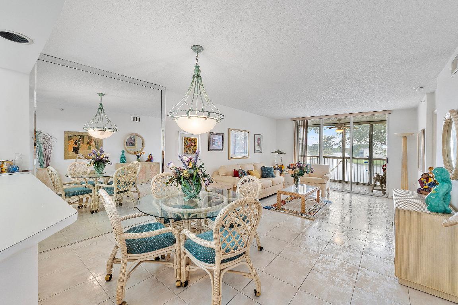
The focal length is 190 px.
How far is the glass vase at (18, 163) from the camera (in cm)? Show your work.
Edge pixels: (18, 152), (18, 171)
True span ≈ 18.3 cm
Apparent span = 171 − 152 = 19 px
Distance = focal length × true span / apparent span = 190 × 18.3 / 19 = 183.0 cm
